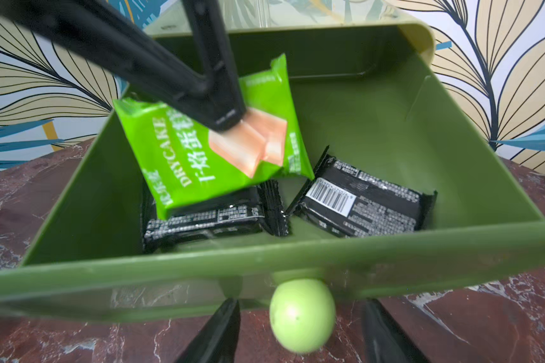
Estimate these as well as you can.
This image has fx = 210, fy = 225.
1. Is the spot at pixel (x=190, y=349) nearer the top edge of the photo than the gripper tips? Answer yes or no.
No.
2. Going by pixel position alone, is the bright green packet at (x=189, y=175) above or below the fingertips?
In the image, the bright green packet at (x=189, y=175) is above the fingertips.
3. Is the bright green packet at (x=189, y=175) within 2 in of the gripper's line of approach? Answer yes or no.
no
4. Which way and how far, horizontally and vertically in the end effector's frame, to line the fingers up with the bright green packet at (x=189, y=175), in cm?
The gripper should go 4.9 cm left and 5.1 cm up.
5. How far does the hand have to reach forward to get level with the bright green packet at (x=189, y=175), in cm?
It's 2.3 cm.
